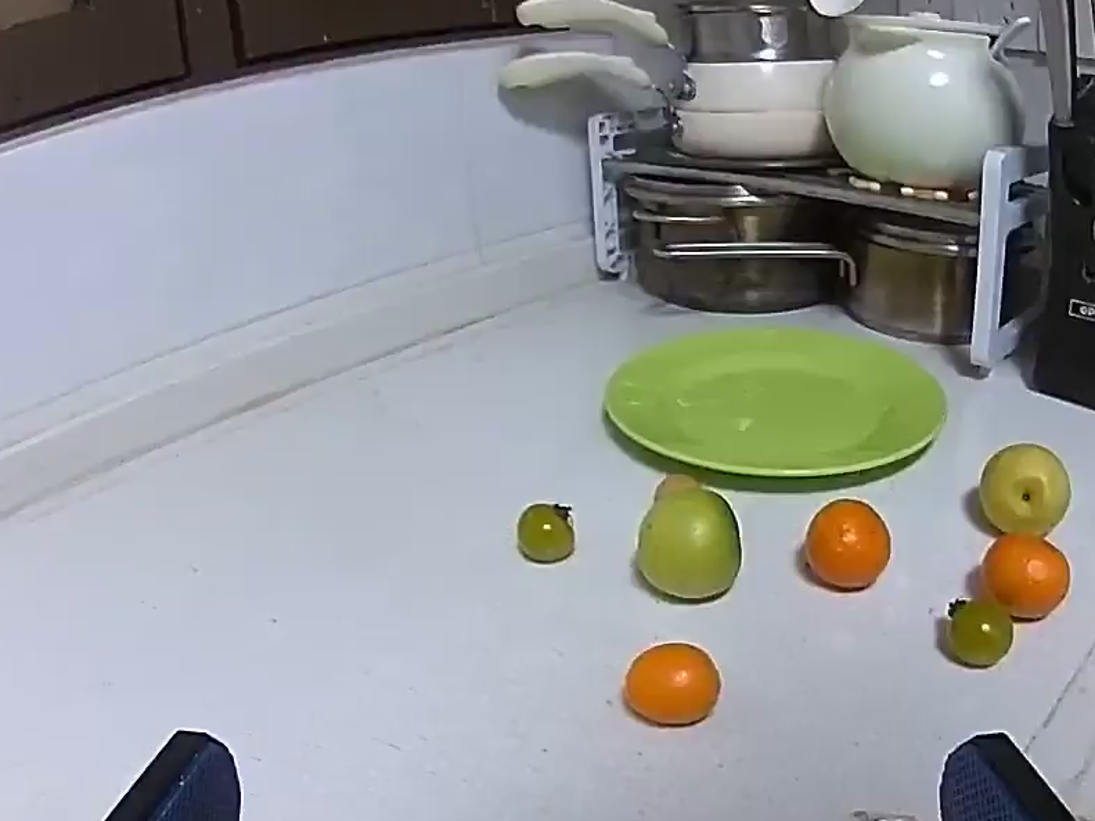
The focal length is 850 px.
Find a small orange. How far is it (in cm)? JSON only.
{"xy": [849, 540], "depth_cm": 37.2}
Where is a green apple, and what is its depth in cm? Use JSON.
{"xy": [1026, 485], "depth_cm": 38.8}
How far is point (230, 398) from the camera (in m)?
0.617
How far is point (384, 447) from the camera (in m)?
0.554
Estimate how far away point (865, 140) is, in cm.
56.1
